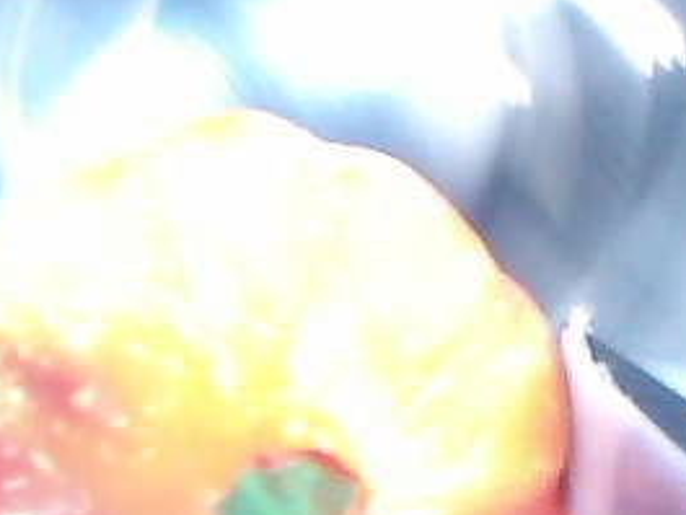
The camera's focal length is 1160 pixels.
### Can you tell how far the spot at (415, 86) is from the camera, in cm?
31.4 centimeters

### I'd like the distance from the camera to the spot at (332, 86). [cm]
31.7 centimeters

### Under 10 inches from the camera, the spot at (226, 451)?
yep

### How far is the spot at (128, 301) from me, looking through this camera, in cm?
12.0 centimeters

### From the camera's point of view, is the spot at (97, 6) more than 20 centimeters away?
yep

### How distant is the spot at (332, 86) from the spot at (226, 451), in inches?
8.1 inches

